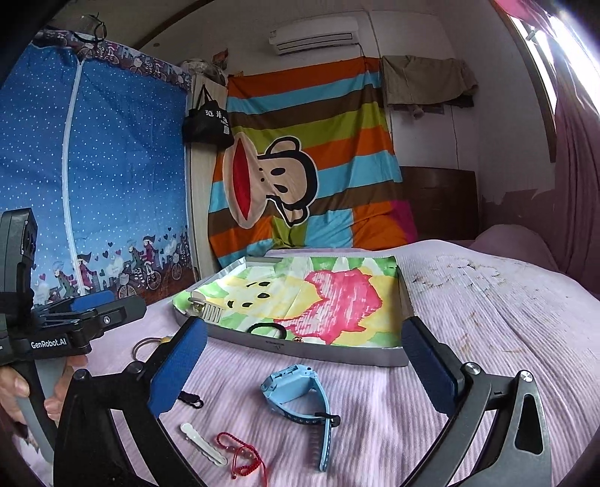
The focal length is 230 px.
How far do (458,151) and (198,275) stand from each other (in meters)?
2.09

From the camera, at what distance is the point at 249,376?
9.16 inches

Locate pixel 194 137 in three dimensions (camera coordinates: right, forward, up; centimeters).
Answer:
(-63.2, 113.4, 68.2)

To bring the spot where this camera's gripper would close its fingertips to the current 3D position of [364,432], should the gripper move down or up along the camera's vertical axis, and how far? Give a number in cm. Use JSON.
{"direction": "down", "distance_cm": 11.9}

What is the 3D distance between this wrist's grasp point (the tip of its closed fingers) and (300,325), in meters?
0.22

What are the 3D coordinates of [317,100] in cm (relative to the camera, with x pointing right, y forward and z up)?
(12.3, 149.2, 116.6)

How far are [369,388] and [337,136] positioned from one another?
1.64 metres

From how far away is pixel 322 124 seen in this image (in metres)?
1.52

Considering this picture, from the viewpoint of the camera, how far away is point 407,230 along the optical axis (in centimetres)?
128.2

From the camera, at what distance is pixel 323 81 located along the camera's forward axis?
145.9 cm

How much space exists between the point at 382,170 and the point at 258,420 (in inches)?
60.89

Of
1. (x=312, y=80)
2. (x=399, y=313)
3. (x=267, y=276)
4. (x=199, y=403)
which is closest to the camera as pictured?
(x=199, y=403)

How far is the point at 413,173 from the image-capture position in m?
1.46

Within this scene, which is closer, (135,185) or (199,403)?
(199,403)

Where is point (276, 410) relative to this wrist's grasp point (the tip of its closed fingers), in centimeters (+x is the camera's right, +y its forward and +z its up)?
(-2.5, 5.5, -11.6)

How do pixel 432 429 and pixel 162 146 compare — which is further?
pixel 162 146

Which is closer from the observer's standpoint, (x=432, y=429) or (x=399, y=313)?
(x=432, y=429)

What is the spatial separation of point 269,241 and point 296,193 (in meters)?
0.40

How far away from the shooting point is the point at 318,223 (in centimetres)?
138.1

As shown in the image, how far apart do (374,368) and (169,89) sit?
60.68 inches

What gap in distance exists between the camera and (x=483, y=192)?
1277 mm

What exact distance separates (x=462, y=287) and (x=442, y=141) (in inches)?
62.39

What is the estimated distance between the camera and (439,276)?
1.246 feet

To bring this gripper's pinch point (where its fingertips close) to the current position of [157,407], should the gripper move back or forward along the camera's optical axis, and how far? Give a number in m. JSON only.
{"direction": "back", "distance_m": 0.075}

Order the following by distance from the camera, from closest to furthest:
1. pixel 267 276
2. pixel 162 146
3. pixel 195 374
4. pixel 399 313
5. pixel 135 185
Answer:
pixel 195 374 → pixel 399 313 → pixel 267 276 → pixel 135 185 → pixel 162 146

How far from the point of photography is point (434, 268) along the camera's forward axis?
0.41m

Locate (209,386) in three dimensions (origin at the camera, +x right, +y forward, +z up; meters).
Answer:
(-0.104, 0.214, -0.151)
